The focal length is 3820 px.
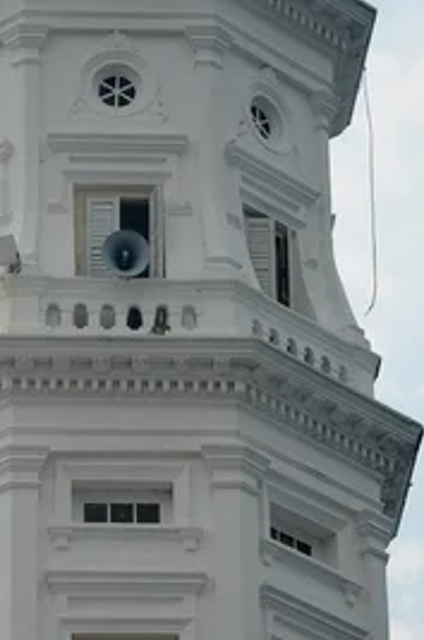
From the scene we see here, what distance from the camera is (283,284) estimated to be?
4613 centimetres

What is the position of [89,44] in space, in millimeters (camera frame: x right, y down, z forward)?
(-1485, -3351, 46439)

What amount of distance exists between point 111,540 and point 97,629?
117cm

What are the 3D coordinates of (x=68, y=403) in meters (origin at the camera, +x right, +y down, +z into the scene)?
(-1.64, 0.96, 43.61)

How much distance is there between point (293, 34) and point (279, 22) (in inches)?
12.6

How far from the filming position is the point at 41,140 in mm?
45771

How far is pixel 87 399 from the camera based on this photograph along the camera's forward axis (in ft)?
143

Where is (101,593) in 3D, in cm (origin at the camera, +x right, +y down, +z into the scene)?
(-122, 302, 4236)

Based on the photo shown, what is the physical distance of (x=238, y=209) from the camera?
4562 cm

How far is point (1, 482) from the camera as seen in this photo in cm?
4302

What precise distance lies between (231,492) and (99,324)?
266 cm

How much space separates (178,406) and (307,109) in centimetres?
557

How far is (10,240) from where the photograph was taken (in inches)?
1749

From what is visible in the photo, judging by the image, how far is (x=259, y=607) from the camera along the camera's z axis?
139ft

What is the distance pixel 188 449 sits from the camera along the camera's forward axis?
43.4 meters

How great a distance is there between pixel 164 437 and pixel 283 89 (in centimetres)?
585

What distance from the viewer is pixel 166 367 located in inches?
1716

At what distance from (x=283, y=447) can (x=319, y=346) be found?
1698mm
